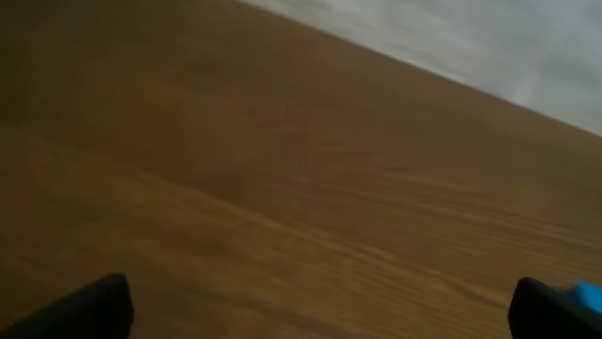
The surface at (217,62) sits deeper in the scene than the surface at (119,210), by 0.173m.
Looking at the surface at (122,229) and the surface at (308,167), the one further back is the surface at (308,167).
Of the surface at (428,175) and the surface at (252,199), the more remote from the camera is the surface at (428,175).
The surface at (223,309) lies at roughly 0.252m from the camera.
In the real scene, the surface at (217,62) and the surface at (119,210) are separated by 0.233m, point to point.
